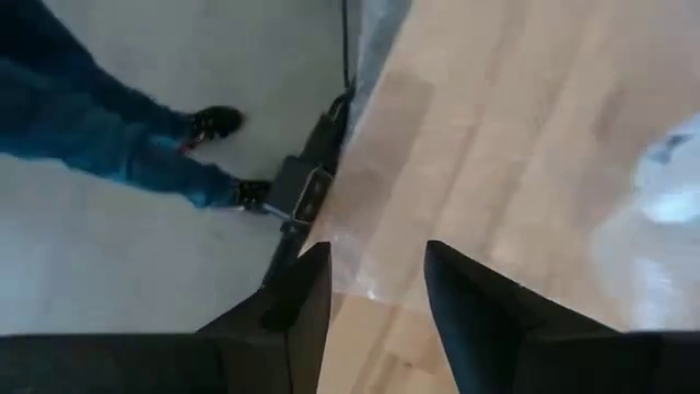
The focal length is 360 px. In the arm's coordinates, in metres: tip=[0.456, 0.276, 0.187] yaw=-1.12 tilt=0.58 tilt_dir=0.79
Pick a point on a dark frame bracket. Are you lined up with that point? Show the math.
Dark frame bracket: at (298, 188)
Where the gripper would land: (409, 263)
Offset right in the picture ≈ -0.075 m
Offset up in the picture ≈ 0.052 m
Picture right, in the arm's axes = (cos(yaw), sin(yaw)) = (cos(-1.12), sin(-1.12)) = (0.436, -0.900)
Picture up, in the arm's axes = (-sin(yaw), cos(yaw)) = (0.900, 0.436)
Move = offset right × picture right + offset up × picture up = -0.075 × (0.436, -0.900) + 0.052 × (0.900, 0.436) = (0.014, 0.090) m
New position = tip + move = (0.456, 0.276) + (0.014, 0.090) = (0.470, 0.366) m
Length of the move = √(0.014² + 0.090²) = 0.091 m
Lined up (within 0.02 m)? 0.091 ≥ 0.02, so no
